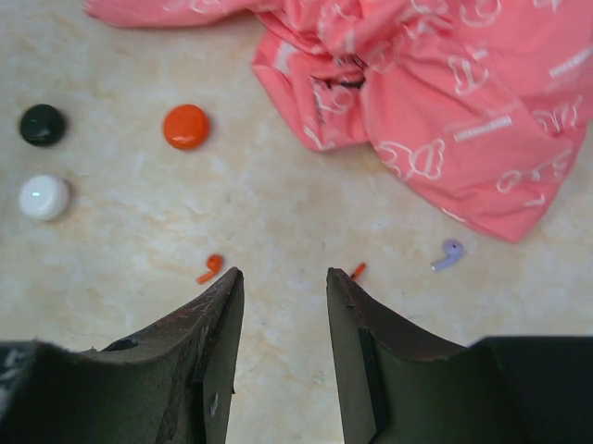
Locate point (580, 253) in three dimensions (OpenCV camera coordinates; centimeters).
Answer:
(24.9, 2.5, 31.5)

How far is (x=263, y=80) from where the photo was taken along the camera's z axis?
0.38 m

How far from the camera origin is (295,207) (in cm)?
35.5

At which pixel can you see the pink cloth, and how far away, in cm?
[445, 83], 28.3 cm

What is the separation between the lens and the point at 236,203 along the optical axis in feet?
1.19

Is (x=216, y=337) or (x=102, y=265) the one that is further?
(x=102, y=265)

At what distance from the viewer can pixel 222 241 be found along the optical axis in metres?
0.36

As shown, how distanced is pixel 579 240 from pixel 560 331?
82 mm

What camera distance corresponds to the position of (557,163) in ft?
0.89

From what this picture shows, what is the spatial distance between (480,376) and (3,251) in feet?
1.57

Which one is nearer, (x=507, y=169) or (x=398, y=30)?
(x=507, y=169)

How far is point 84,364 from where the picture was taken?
0.04 meters

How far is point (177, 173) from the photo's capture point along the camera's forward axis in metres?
0.38

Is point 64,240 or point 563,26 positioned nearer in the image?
point 563,26

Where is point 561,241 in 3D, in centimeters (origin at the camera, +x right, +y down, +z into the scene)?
(23.5, 1.5, 31.9)

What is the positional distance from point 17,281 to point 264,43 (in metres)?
0.36

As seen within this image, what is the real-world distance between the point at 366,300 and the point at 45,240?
15.55 inches

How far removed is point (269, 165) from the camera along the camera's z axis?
0.37 metres
